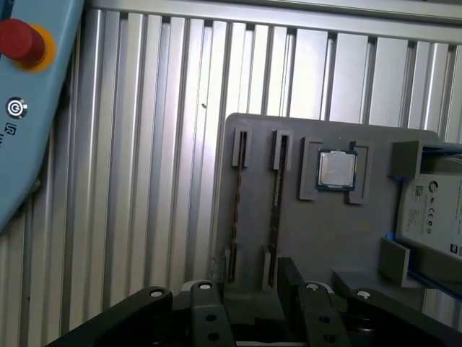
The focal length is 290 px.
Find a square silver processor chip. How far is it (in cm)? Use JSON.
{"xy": [337, 164], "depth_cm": 26.0}
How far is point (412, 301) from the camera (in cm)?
28.5
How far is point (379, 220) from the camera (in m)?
0.276
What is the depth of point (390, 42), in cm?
27.2
